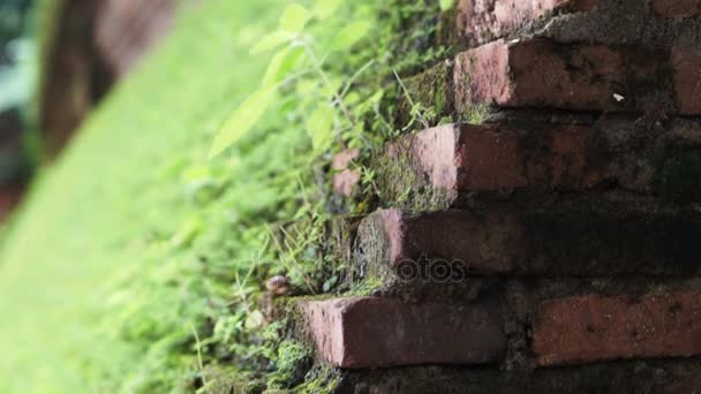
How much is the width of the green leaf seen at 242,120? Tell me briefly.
Looks like 0.8 inches.

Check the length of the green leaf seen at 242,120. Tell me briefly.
3.1 inches end to end.

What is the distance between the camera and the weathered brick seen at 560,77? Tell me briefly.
Depth: 41.4 inches.

